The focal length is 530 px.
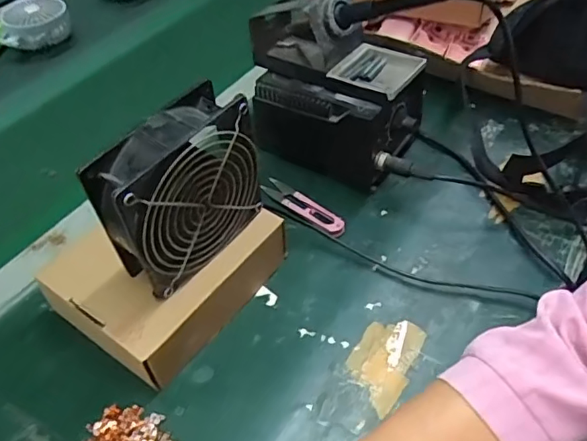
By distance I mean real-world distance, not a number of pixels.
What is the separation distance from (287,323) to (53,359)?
190 millimetres

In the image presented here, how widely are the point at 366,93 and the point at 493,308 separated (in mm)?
219

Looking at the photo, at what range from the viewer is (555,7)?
57.2 centimetres

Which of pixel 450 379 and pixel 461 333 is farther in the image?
pixel 461 333

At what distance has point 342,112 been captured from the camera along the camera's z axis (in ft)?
1.644

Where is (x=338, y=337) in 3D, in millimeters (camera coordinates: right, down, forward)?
(36, 95, 436)

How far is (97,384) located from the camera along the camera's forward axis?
0.415 metres

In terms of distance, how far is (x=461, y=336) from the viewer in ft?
1.432

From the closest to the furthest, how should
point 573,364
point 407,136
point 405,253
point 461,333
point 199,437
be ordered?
1. point 573,364
2. point 199,437
3. point 461,333
4. point 405,253
5. point 407,136

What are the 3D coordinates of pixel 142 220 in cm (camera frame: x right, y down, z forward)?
(-9.8, 0.0, 34.6)

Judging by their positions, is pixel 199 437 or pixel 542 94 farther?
pixel 542 94

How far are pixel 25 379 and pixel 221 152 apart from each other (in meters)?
0.238

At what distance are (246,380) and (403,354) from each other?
4.92 inches

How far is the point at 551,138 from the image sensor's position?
1.937ft

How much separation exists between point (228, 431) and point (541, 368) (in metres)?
0.219

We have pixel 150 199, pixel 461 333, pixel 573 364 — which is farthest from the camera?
pixel 461 333

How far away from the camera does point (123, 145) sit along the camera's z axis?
350 millimetres

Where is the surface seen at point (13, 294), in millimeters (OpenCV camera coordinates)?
(-245, 65, 468)

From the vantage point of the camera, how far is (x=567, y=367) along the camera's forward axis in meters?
0.298

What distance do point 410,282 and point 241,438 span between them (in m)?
0.194

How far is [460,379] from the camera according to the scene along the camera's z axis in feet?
1.038

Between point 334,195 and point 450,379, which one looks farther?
point 334,195

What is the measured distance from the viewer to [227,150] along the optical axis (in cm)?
38.0
